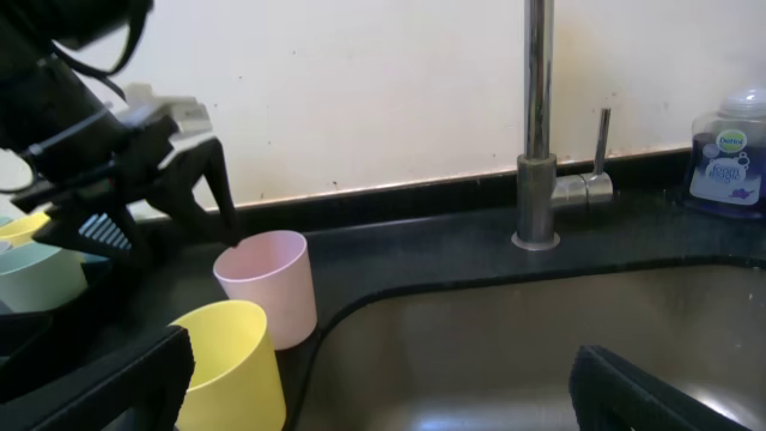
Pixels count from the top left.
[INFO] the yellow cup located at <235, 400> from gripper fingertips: 16.2cm.
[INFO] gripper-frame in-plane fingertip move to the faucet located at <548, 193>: 15.4cm to the right, then 7.8cm down.
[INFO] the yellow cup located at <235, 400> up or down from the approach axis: Down.
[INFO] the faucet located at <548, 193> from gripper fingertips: 32.3cm.
